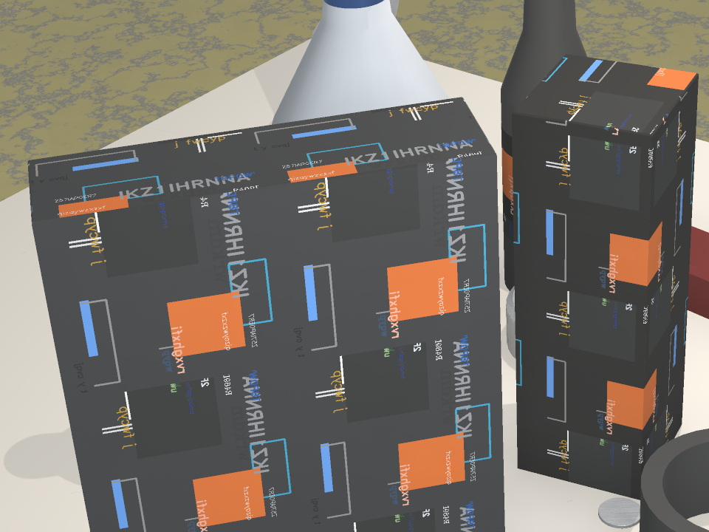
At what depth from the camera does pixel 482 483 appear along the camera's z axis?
76.8cm

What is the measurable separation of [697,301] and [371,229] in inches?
16.37

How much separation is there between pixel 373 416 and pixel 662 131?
0.661ft

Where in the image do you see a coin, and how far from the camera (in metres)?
(620, 513), 0.890 metres

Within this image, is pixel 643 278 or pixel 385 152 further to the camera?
pixel 643 278

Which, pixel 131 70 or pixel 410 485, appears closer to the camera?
pixel 410 485

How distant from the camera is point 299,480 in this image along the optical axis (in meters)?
0.746

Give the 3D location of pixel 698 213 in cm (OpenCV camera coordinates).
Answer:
(23.8, -3.6, 115.6)

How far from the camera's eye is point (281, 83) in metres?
1.380

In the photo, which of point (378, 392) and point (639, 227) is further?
point (639, 227)

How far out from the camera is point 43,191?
677 millimetres

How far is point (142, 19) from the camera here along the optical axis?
125.58 inches

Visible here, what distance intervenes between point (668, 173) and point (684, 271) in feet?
0.281

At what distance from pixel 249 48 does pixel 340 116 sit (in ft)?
7.729

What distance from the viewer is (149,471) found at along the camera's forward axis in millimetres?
727

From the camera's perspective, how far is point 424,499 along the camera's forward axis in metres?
0.766

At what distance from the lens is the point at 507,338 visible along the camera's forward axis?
1.022m

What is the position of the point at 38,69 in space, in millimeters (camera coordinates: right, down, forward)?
(-572, -356, 3024)
